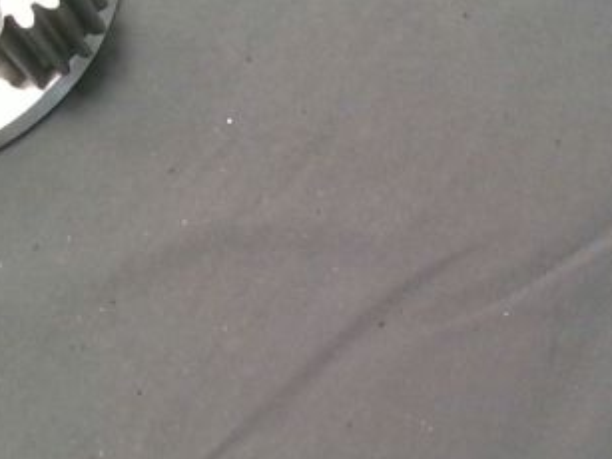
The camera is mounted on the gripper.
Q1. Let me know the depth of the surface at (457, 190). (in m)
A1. 0.214 m.

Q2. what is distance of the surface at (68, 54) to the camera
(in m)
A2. 0.224 m.

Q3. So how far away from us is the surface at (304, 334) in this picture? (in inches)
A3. 8.1 in.

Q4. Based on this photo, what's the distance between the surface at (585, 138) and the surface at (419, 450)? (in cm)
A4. 9.9 cm.

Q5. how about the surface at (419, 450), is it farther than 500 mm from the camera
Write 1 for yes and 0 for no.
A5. 0

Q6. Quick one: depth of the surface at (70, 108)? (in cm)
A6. 23.2 cm.

